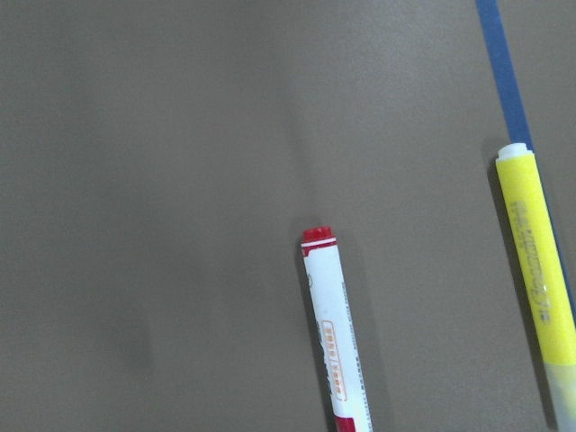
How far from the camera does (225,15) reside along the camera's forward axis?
0.610 ft

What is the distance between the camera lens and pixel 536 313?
17.3 centimetres

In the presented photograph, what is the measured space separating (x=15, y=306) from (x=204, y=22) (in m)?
0.149

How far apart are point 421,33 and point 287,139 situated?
0.077 meters

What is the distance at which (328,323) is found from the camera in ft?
0.549

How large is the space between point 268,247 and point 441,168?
8.4cm

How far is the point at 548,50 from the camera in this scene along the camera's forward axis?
187 millimetres

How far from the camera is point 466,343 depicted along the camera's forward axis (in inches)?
7.14

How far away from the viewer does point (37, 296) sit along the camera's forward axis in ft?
0.592

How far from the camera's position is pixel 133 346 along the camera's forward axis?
0.591 ft

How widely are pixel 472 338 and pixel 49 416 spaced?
0.185 m

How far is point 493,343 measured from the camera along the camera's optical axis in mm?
181

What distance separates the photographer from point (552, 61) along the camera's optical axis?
0.614ft

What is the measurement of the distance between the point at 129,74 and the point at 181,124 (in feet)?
0.106

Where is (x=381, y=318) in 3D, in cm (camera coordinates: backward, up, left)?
(-18.1, -4.4, -4.0)

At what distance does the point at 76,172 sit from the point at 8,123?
0.123 feet

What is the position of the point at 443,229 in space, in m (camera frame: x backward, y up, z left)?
(-0.183, -0.005, -0.068)

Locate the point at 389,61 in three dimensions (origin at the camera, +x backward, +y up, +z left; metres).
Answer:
(-0.186, 0.070, -0.045)
